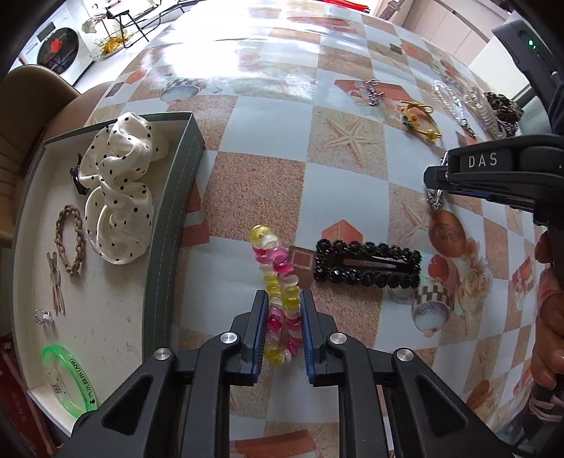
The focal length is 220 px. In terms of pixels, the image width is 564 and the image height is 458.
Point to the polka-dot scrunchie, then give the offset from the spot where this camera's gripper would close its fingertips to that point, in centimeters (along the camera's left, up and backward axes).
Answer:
(119, 183), offset (9.2, 6.7, 3.7)

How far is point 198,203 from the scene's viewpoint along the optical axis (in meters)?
0.140

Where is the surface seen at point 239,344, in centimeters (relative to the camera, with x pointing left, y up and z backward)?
(1.7, -3.9, -7.4)

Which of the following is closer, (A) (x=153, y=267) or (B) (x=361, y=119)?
(A) (x=153, y=267)

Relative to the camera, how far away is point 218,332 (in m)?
0.126

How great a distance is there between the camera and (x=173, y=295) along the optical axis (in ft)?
0.420

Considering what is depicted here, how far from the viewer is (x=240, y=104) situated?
0.158 metres

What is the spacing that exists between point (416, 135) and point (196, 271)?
0.226m

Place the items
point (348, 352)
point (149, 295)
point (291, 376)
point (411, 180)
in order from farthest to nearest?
point (411, 180) > point (291, 376) > point (149, 295) > point (348, 352)

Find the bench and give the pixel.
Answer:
(29,111)

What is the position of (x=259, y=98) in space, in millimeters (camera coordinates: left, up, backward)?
(22, 125, -160)

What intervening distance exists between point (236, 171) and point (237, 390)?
0.153 metres

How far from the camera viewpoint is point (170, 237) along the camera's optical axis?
117mm

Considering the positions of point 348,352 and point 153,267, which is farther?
point 153,267

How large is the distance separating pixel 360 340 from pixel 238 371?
9.8 centimetres

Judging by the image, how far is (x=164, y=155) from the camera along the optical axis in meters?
0.133

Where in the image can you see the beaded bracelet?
[278,282]

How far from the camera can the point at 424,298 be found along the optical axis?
0.457 feet

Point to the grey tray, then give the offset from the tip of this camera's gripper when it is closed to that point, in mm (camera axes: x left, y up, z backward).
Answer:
(169, 225), offset (66, 44, 18)

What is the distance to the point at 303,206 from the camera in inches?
5.70

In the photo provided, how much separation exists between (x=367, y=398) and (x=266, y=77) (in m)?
0.239
